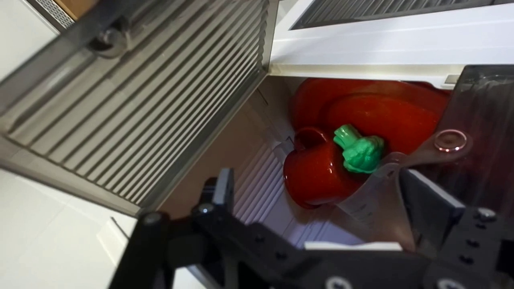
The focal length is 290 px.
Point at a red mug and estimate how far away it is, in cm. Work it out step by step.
Pixel: (322, 184)
Opposite edges: (294, 149), (342, 200)
Apparent span = sqrt((342 - 294)^2 + (200 - 149)^2) = 70 px
True span: about 9.5 cm
Depth = focal length * true span / apparent span = 290 * 9.5 / 70 = 39.4 cm
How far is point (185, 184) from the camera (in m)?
0.310
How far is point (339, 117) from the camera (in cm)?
35.1
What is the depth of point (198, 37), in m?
0.187
